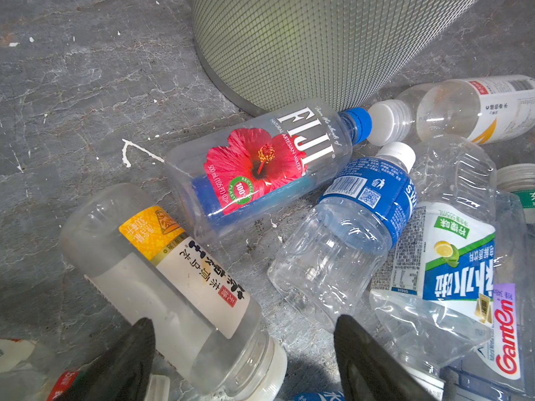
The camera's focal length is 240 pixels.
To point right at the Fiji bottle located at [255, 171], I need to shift 1 cm to the right and 4 cm up.
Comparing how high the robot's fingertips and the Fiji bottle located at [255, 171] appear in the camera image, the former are lower.
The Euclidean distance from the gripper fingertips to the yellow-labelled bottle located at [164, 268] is 6 cm.
